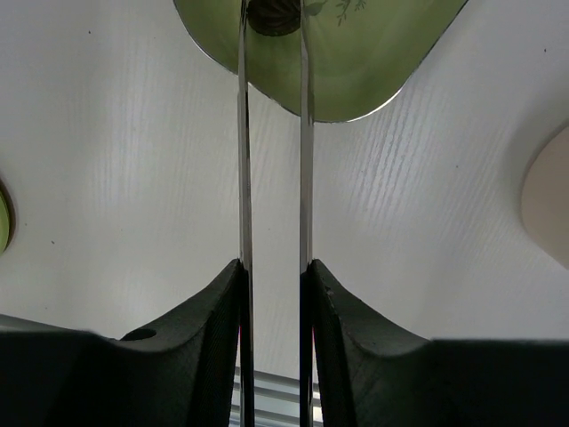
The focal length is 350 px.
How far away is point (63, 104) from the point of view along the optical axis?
0.789 feet

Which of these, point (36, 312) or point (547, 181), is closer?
point (547, 181)

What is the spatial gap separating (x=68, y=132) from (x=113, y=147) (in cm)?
3.3

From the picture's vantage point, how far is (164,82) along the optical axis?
0.760 feet

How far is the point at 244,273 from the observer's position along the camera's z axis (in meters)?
0.123

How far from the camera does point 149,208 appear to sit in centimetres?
26.8

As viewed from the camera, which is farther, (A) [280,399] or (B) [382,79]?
(A) [280,399]

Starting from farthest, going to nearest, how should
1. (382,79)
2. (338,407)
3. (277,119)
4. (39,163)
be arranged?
(39,163) > (277,119) > (382,79) > (338,407)

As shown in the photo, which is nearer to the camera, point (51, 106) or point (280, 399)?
point (51, 106)

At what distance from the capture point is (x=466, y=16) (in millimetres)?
208

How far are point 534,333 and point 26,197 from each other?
43.0cm

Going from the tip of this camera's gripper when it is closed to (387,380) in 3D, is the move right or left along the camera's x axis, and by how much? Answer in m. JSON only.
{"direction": "right", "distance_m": 0.017}

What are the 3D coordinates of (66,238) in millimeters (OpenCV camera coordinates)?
(-178, 18, 282)

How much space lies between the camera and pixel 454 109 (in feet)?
0.751

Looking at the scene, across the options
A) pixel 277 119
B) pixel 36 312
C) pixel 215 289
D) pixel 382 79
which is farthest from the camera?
pixel 36 312

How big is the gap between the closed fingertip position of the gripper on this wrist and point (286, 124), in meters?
0.122

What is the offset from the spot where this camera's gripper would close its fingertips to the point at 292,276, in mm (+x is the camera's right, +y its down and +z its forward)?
(10, 28, 135)

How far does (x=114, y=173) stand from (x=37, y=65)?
84mm

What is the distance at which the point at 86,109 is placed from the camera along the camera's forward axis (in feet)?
0.792

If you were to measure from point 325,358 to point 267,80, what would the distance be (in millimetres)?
172

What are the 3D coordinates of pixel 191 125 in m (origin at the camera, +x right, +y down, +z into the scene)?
(-0.065, -0.063, 0.242)

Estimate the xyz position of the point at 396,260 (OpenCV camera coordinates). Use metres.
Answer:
(0.088, 0.034, 0.273)

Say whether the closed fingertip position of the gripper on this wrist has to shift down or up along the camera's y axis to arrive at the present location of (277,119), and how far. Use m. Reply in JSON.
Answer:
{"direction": "up", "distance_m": 0.086}

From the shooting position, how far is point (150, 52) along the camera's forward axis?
8.87 inches

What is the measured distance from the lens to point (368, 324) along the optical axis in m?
0.081

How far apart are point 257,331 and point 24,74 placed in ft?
0.856

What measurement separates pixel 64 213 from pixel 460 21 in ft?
1.020
